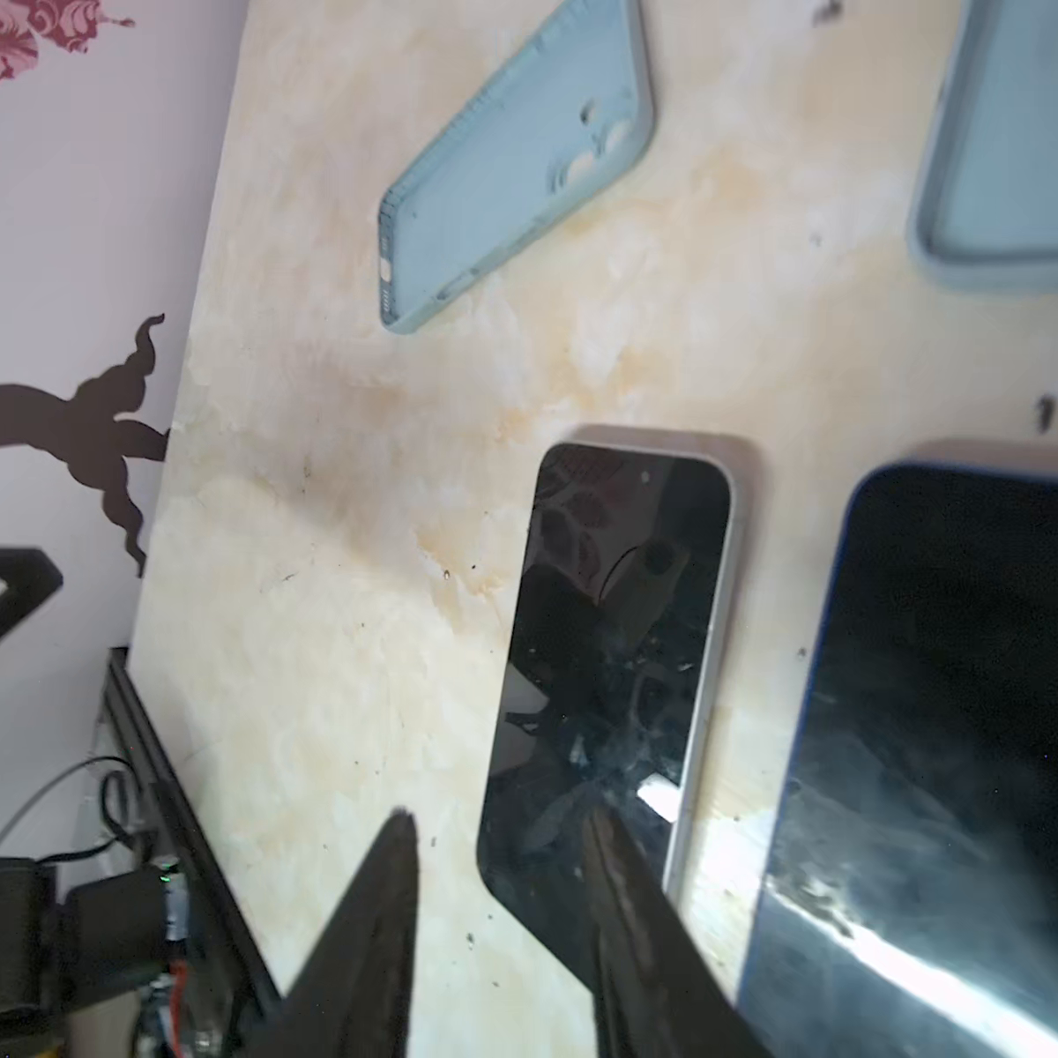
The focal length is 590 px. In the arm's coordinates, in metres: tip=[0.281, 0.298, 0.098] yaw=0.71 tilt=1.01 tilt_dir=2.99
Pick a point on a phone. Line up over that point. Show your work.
Phone: at (613, 659)
Spot straight below the gripper: (745, 778)
Gap right in the picture ≈ -0.034 m
Gap up in the picture ≈ 0.028 m
Picture right, in the arm's axes = (cos(yaw), sin(yaw)) = (cos(0.71), sin(0.71)) = (0.758, 0.652)
Picture up, in the arm's axes = (-sin(yaw), cos(yaw)) = (-0.652, 0.758)
Move = gap right × picture right + gap up × picture up = -0.034 × (0.758, 0.652) + 0.028 × (-0.652, 0.758) = (-0.044, -0.001) m
Target = tip + move = (0.281, 0.298) + (-0.044, -0.001) = (0.237, 0.297) m
Length of the move = √((-0.044)² + (-0.001)²) = 0.044 m
Lined up already (within 0.02 m)? 0.044 ≥ 0.02, so no
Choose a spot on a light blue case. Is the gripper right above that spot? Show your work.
Light blue case: at (548, 134)
Spot straight below the gripper: (745, 778)
Gap right in the picture ≈ -0.051 m
Gap up in the picture ≈ 0.212 m
Picture right, in the arm's axes = (cos(yaw), sin(yaw)) = (cos(0.71), sin(0.71)) = (0.758, 0.652)
Picture up, in the arm's axes = (-sin(yaw), cos(yaw)) = (-0.652, 0.758)
Move = gap right × picture right + gap up × picture up = -0.051 × (0.758, 0.652) + 0.212 × (-0.652, 0.758) = (-0.177, 0.127) m
Target = tip + move = (0.281, 0.298) + (-0.177, 0.127) = (0.104, 0.425) m
Length of the move = √((-0.177)² + 0.127²) = 0.218 m
Lined up (within 0.02 m)? 0.218 ≥ 0.02, so no
